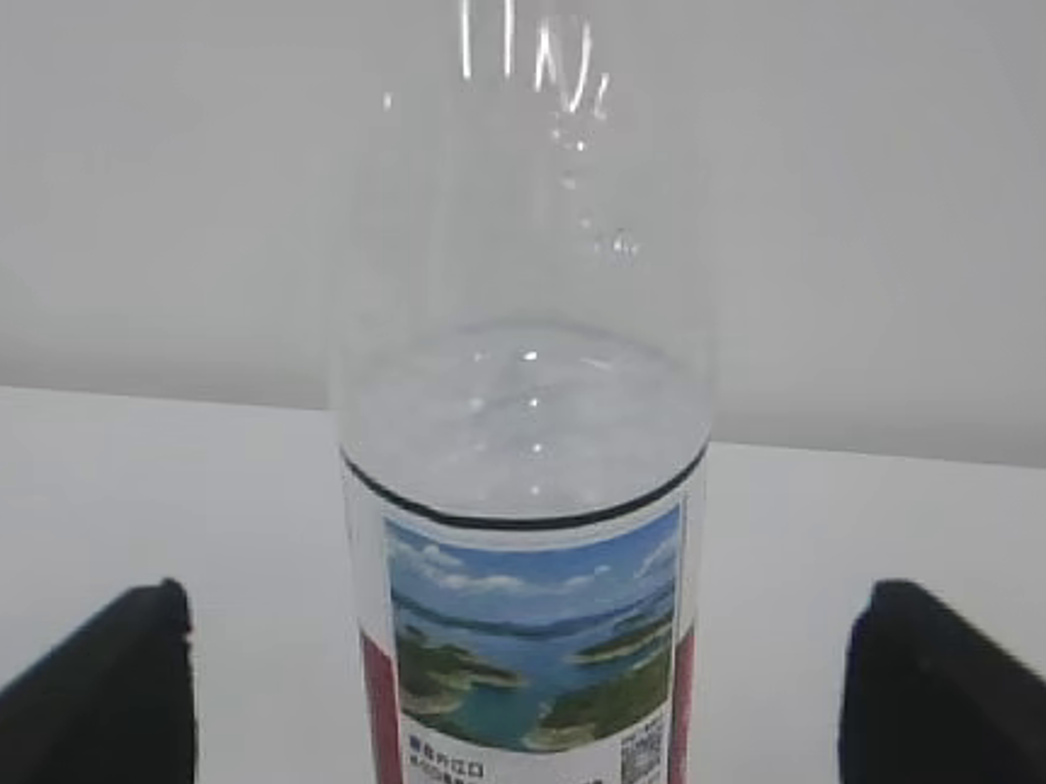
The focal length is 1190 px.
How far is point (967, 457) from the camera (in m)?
0.435
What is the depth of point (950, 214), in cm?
39.1
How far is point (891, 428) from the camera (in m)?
0.434
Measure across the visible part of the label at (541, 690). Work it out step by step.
Real size ~ 5.7 cm
Endpoints: (370, 695), (687, 686)
Size in pixels = sqrt((687 - 370)**2 + (695 - 686)**2) = 317 px
